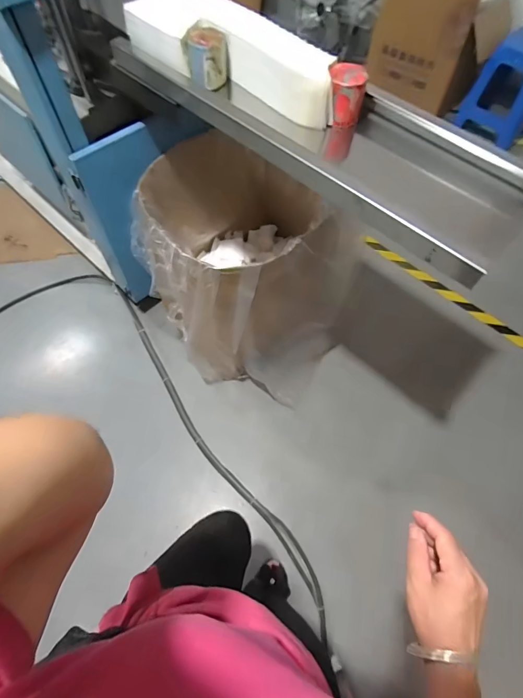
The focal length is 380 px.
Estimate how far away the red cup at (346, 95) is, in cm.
81.5
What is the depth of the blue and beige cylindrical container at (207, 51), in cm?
87.5
